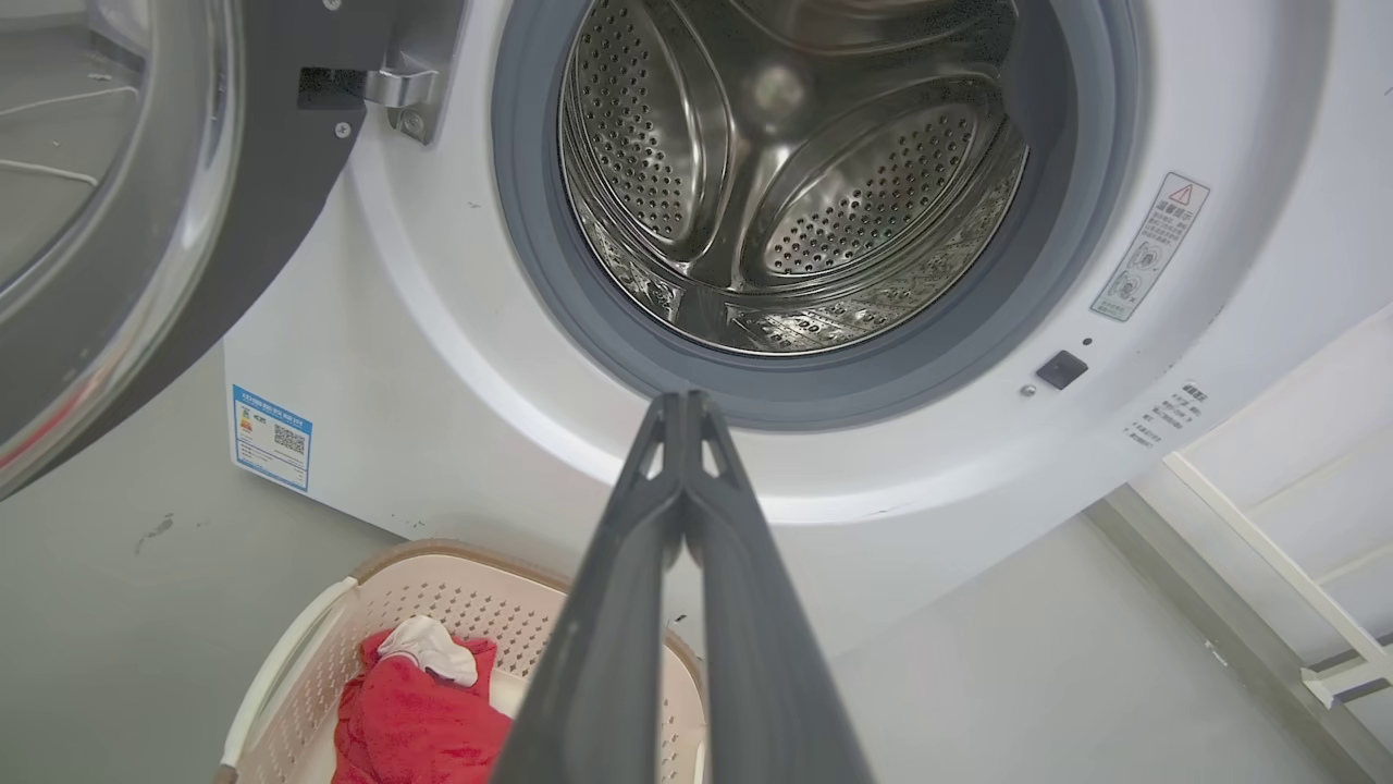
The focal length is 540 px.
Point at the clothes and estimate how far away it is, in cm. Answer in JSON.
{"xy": [418, 720], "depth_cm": 39.5}
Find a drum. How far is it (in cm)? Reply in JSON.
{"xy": [794, 164], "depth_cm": 64.9}
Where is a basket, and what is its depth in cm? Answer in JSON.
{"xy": [479, 593], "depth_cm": 44.8}
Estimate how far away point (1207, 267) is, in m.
0.282
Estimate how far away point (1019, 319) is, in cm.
32.1
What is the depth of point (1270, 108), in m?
0.237
